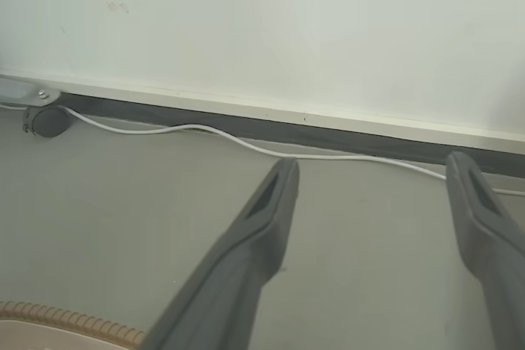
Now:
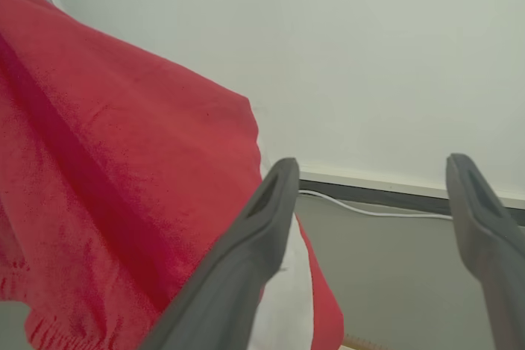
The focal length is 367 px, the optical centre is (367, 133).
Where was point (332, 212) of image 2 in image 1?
[230, 153]
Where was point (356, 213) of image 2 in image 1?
[260, 155]
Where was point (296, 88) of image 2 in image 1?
out of view
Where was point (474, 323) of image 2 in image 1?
[399, 297]
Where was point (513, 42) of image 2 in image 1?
out of view
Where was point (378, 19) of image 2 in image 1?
out of view
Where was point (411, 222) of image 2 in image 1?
[331, 165]
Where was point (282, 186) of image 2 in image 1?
on the gripper
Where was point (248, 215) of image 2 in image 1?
on the gripper
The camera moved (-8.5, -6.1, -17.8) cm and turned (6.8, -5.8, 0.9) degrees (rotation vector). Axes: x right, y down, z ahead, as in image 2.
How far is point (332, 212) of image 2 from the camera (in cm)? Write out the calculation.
Same point in image 1: (230, 153)
Lens distortion: small
With the camera's turn undone = (230, 153) rotated by (-6.8, 5.8, -0.9) degrees = (270, 198)
Shift in x = 270 − 332 = -62 px
Pixels from centre = 270 − 367 = -97 px
Depth = (focal length × move right − pixels from centre × move ahead) ÷ shift = (367 × (-8.5) − (-97) × (-17.8)) ÷ (-62) = (-3119.5 − 1726.6) ÷ (-62) = -4846.1 ÷ (-62) = 78.2 cm
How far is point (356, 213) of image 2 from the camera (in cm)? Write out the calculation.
Same point in image 1: (260, 155)
Lens distortion: small
With the camera's turn undone = (260, 155) rotated by (-6.8, 5.8, -0.9) degrees = (299, 200)
Shift in x = 299 − 356 = -57 px
Pixels from centre = 299 − 367 = -68 px
Depth = (focal length × move right − pixels from centre × move ahead) ÷ shift = (367 × (-8.5) − (-68) × (-17.8)) ÷ (-57) = (-3119.5 − 1210.4) ÷ (-57) = -4329.9 ÷ (-57) = 76.0 cm
